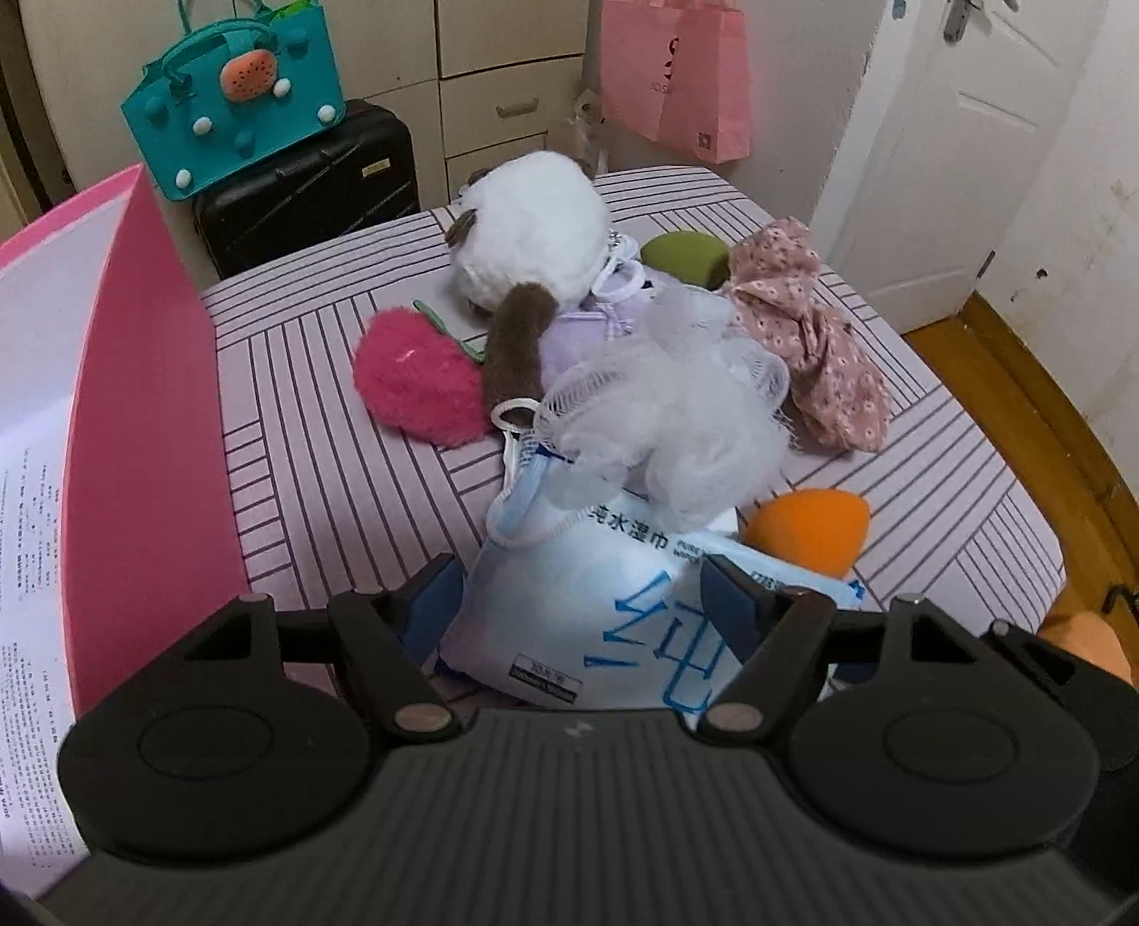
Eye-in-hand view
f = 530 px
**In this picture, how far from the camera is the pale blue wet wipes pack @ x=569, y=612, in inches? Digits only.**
6.2

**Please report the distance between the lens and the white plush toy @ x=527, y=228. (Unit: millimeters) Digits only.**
205

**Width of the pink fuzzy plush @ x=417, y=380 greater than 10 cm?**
no

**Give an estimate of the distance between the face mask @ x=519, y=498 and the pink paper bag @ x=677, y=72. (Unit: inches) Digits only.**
32.4

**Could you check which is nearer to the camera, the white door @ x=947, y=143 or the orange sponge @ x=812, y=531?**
orange sponge

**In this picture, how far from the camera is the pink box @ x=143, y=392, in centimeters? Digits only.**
13.0

